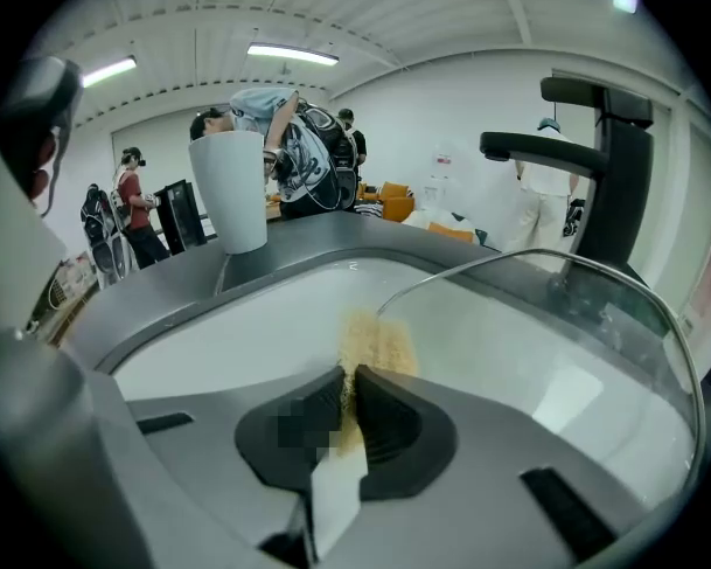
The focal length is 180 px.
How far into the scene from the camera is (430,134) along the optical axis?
1.911 metres

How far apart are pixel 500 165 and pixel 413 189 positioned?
4.252ft

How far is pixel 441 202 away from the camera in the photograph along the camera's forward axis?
202.5 cm

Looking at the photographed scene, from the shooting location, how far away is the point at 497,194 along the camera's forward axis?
64.78 inches

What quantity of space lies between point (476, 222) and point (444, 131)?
4.425 ft

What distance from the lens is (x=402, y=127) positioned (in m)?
2.137

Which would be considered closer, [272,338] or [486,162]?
[272,338]

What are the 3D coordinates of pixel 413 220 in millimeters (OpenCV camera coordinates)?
(718, -790, 2019)

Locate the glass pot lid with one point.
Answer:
(565, 334)

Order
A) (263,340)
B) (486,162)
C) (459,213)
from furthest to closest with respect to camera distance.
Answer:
(459,213) > (486,162) > (263,340)

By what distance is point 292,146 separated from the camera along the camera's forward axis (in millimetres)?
654

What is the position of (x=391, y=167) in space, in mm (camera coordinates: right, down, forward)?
(606, -1970, 2588)

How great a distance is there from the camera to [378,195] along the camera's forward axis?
291.9 centimetres

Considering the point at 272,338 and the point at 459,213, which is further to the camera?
the point at 459,213

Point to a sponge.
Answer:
(375, 342)

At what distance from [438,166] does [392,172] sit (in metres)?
0.961

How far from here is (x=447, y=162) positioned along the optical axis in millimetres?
1780

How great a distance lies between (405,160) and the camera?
2360mm

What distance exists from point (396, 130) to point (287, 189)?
104.29 inches
